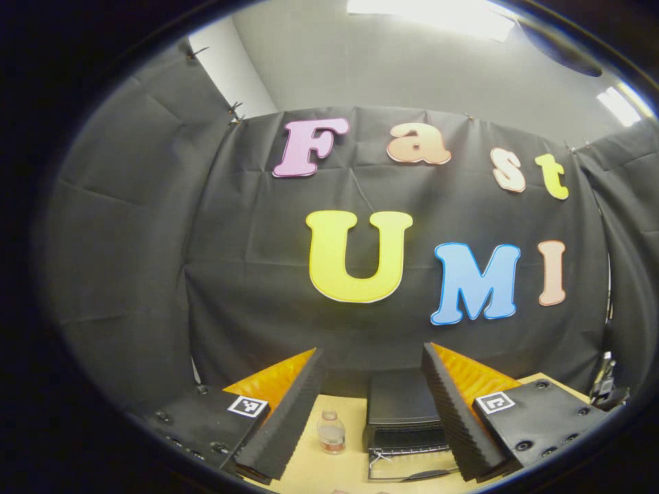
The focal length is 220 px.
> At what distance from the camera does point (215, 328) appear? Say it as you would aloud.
Seventy-three centimetres.
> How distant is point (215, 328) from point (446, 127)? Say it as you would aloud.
One hundred thirty-five centimetres.
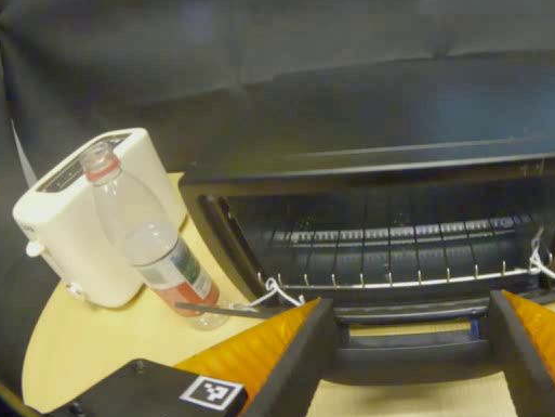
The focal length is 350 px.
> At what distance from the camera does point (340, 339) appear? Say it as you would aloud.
Sixteen centimetres.
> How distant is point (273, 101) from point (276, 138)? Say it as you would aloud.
Eleven centimetres.
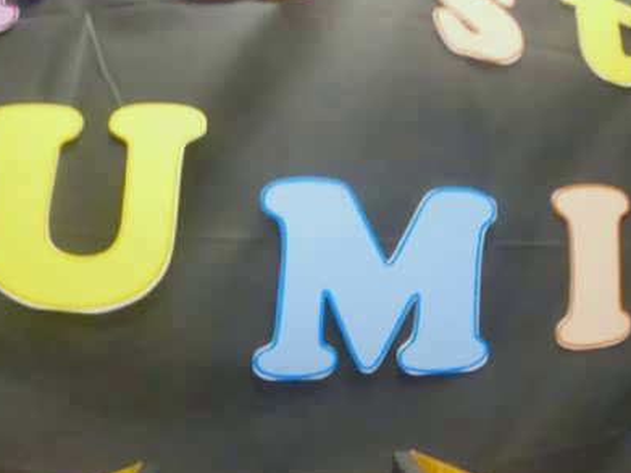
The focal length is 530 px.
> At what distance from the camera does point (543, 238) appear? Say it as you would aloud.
Eighty centimetres.
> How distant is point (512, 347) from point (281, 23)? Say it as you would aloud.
Sixty-nine centimetres.
